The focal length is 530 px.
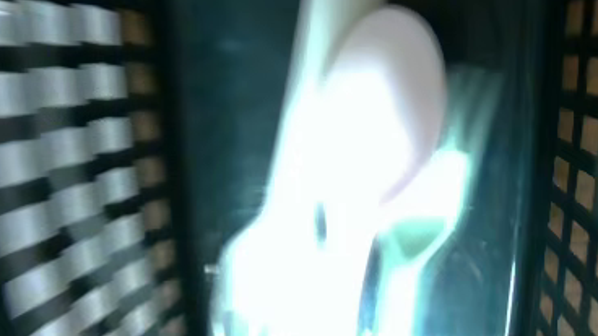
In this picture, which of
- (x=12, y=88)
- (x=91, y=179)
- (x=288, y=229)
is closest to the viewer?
(x=12, y=88)

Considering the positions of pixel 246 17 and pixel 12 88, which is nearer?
pixel 12 88

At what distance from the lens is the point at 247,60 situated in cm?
15.7

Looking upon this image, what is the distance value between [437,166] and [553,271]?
41 millimetres

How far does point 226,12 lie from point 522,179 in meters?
0.10

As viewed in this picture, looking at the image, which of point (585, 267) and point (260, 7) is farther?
point (260, 7)

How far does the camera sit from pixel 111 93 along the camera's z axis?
12.7cm

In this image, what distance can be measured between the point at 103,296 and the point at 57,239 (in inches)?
0.81

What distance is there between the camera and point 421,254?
151 millimetres

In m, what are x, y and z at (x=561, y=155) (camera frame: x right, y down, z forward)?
(0.064, -0.003, 0.123)

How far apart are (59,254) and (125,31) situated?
55 millimetres

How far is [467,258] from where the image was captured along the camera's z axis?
0.498 ft

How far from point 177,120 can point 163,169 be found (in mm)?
16

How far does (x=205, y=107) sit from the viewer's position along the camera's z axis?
160mm

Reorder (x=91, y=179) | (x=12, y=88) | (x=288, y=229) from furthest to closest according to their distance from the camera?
1. (x=288, y=229)
2. (x=91, y=179)
3. (x=12, y=88)

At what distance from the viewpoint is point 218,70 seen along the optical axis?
15.9 cm

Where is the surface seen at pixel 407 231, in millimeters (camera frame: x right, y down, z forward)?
(31, 18, 147)

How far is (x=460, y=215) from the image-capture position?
0.15 metres

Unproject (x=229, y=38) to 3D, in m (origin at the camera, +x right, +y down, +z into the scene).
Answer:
(-0.019, -0.037, 0.157)

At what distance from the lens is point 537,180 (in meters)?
0.14

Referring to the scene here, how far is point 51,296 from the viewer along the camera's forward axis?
0.11 m

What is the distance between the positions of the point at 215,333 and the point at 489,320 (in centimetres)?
8.5

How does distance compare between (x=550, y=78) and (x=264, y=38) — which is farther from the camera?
(x=264, y=38)
